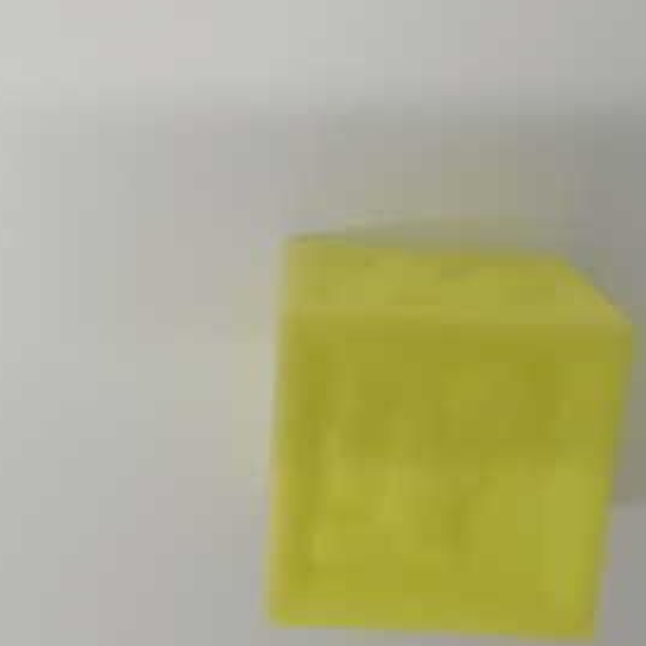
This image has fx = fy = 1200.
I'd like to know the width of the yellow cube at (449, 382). about 5 cm
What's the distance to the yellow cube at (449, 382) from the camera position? about 19 cm
